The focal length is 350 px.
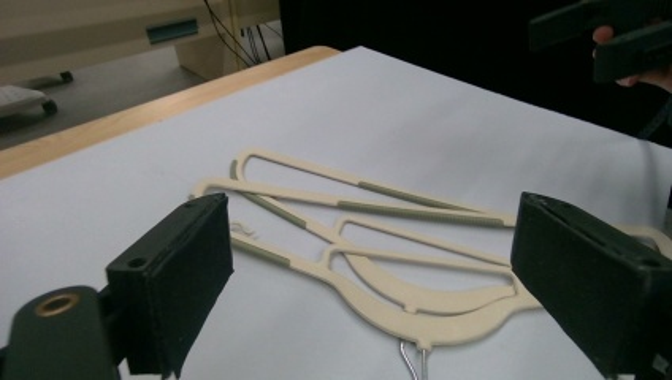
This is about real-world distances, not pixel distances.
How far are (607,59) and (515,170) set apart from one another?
19.1 centimetres

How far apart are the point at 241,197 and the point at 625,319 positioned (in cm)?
30.0

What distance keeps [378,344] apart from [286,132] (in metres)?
0.27

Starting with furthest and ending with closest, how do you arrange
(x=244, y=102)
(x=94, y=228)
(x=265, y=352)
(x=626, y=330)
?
(x=244, y=102) → (x=94, y=228) → (x=265, y=352) → (x=626, y=330)

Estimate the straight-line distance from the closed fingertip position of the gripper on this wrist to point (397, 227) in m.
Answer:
0.20

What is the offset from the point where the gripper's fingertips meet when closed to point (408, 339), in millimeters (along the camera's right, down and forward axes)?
(38, 92, 115)

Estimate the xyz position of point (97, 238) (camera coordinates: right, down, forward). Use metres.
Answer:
(-0.197, 0.040, 0.281)

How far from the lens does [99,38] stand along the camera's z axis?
47.33 inches

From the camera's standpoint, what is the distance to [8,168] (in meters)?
0.37

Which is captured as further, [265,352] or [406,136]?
[406,136]

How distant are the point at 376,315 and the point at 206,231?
0.603 ft

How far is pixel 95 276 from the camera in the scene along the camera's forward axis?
10.00 inches

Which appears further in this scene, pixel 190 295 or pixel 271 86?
pixel 271 86

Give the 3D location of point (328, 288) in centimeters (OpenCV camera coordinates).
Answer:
(-0.6, 7.4, 25.6)

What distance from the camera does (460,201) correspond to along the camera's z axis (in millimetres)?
335

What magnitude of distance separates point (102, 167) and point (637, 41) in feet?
1.45

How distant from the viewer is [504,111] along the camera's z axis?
0.48m

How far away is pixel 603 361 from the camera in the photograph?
68 millimetres

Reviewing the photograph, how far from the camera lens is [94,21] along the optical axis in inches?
45.94

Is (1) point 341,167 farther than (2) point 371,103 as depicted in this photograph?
No

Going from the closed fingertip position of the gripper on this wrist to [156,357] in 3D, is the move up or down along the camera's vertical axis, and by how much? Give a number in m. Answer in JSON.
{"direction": "down", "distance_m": 0.024}

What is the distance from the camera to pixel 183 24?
4.541ft

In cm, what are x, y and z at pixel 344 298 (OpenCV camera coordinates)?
(0.6, 7.8, 24.8)

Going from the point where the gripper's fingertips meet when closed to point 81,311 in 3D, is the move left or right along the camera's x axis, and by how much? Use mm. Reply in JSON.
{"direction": "left", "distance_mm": 53}

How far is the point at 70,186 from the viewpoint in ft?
1.07

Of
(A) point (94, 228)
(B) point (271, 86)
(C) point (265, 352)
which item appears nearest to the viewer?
(C) point (265, 352)

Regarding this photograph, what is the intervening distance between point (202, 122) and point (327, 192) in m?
0.20
